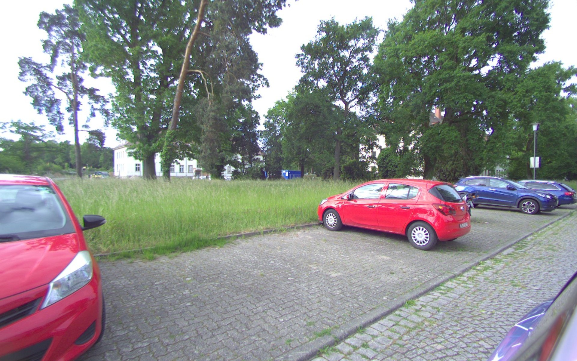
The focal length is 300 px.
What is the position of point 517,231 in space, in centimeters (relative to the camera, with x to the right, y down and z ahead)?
(658, 148, 844)

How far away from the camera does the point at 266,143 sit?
177 feet

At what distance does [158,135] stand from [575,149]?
77922 mm

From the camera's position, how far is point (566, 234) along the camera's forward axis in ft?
26.3

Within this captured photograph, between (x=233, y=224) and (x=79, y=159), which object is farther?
(x=79, y=159)

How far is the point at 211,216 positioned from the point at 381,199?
171 inches

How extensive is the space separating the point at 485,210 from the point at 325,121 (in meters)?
21.2

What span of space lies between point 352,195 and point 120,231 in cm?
547

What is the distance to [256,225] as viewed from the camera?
7.89 m

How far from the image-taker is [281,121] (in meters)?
49.0

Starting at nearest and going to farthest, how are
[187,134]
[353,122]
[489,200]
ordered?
[489,200]
[187,134]
[353,122]

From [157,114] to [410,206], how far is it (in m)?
27.1

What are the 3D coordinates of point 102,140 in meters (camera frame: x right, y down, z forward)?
(-22.78, -4.44, 37.35)

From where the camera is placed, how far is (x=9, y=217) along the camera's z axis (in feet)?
11.3

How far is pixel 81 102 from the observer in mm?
37518

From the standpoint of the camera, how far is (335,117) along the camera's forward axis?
27.5 metres

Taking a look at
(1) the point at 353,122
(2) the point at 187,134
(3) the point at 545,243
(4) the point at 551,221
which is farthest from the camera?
(1) the point at 353,122

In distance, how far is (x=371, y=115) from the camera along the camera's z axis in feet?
96.3

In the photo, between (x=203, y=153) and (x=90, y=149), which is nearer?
(x=203, y=153)

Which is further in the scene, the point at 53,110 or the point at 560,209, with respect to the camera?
the point at 53,110

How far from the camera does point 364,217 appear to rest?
7556 millimetres

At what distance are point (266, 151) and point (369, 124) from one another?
27.7 m

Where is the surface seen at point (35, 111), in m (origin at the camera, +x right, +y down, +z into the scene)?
(-29.98, -7.54, 35.88)
